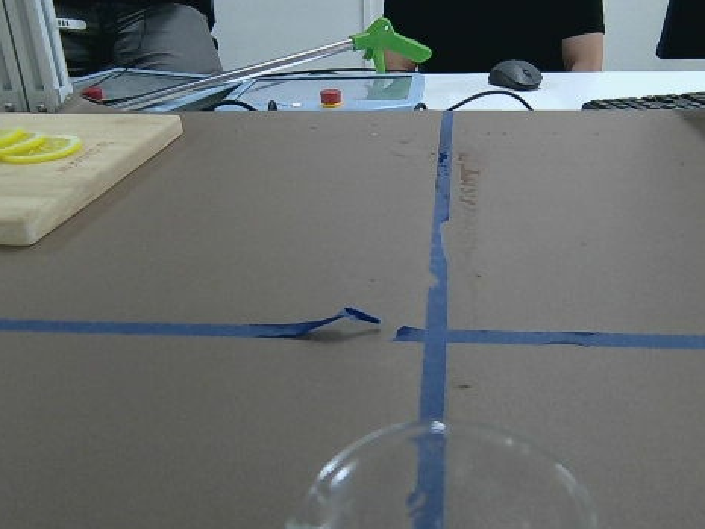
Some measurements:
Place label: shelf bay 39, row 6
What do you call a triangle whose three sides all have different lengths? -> It is called a scalene triangle.
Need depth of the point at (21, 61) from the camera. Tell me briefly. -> It's 66.6 cm away.
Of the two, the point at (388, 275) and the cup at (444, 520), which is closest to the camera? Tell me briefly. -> It's the cup at (444, 520).
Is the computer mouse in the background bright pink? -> No, it's dark.
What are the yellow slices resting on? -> They are resting on a light wooden board.
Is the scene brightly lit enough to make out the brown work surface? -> Yes, the lighting is even and the brown surface is clearly visible.
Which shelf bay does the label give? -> Bay 39
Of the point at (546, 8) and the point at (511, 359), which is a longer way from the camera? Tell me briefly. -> My answer is the point at (546, 8).
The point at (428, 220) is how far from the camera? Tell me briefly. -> The depth is 43.2 cm.
